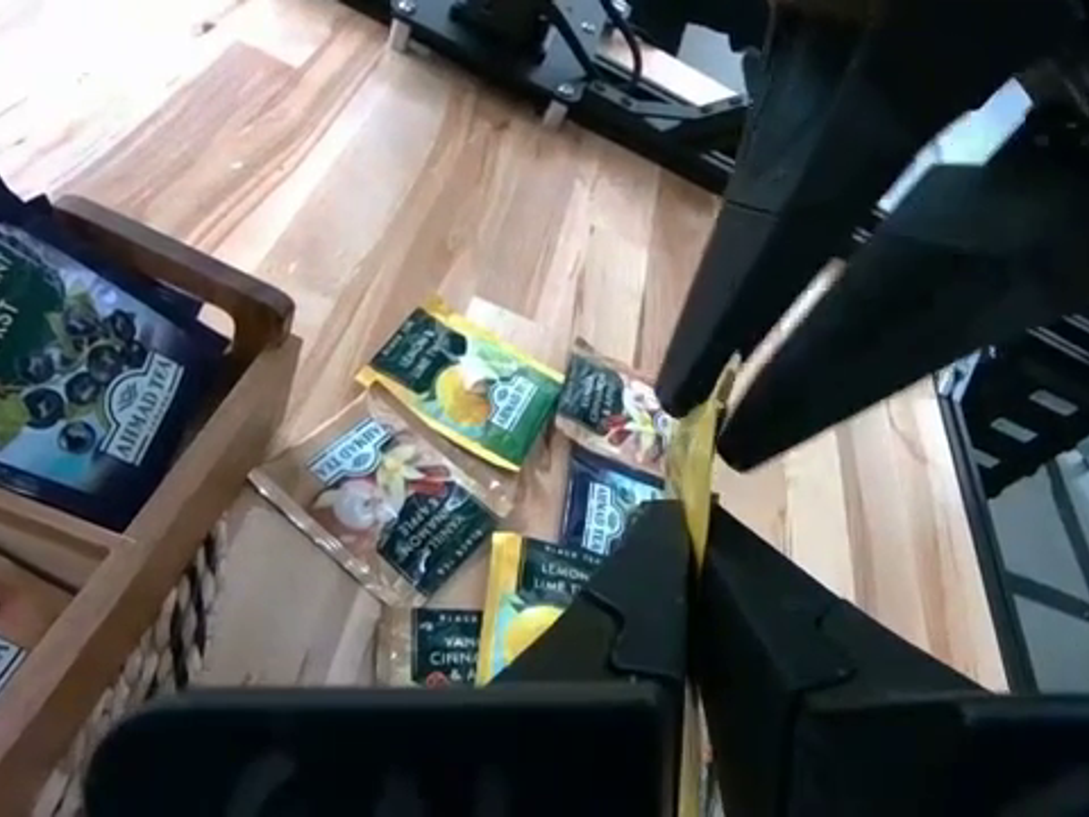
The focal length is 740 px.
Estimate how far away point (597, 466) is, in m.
0.326
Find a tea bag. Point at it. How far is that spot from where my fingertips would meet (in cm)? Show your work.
Where the fingertips would meet: at (699, 543), depth ≈ 11.0 cm
Tea bag: at (395, 511), depth ≈ 27.0 cm
Forward = object depth - fingertip depth = 27.0 - 11.0 = 16.0 cm
Right of the fingertips ≈ -9.7 cm
Down from the fingertips ≈ 1.7 cm
Straight-line distance = √(forward² + right² + down²) = √(16.0² + (-9.7)² + 1.7²) = 18.8 cm
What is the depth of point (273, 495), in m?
0.256
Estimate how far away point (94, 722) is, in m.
0.195
